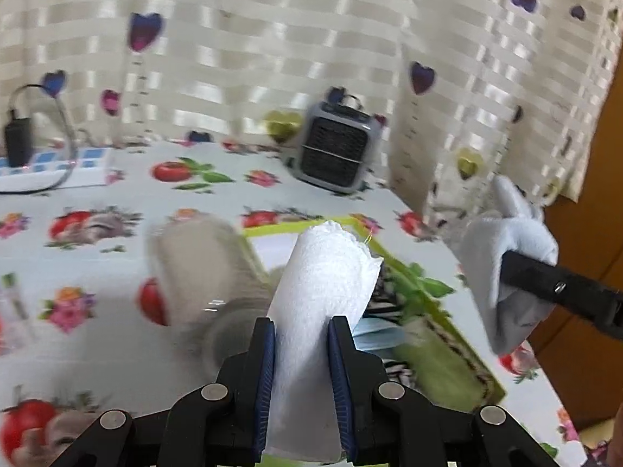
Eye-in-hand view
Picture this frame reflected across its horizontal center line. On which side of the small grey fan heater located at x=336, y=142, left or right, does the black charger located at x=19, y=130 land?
left
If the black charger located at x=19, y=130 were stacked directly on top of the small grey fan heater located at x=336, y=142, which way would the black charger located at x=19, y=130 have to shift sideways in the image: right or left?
right
